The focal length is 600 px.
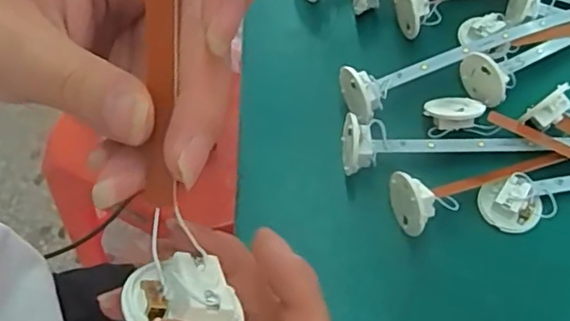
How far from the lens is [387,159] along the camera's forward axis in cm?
38.5

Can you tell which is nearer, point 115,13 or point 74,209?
point 115,13

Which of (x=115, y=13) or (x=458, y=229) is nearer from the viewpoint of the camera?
(x=115, y=13)

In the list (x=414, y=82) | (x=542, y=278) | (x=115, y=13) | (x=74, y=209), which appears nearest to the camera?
(x=115, y=13)

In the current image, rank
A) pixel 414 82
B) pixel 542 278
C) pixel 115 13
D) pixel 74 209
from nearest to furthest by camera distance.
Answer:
pixel 115 13
pixel 542 278
pixel 414 82
pixel 74 209

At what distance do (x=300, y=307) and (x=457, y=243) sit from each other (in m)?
0.209

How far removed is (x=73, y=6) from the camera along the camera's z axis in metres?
0.185

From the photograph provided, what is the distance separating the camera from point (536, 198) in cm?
36.9

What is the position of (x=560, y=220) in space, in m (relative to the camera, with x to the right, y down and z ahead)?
(0.173, 0.038, 0.371)

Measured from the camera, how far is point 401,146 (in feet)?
1.263

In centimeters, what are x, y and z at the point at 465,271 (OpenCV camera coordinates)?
(10.9, 6.7, 35.7)

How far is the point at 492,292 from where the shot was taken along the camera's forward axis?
350mm

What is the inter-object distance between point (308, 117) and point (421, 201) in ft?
0.398

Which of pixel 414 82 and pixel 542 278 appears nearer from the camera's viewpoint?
pixel 542 278

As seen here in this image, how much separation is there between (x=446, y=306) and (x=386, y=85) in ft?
0.488

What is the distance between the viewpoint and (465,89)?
0.418 meters

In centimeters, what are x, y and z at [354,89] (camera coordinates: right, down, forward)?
(4.5, -4.6, 39.0)

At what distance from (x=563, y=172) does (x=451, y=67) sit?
10.2 cm

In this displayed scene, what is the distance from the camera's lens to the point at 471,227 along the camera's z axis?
0.370 metres

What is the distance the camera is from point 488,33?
17.01 inches

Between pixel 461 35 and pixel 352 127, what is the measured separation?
0.138 meters

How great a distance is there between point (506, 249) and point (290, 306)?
225mm

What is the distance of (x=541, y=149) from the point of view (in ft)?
1.264
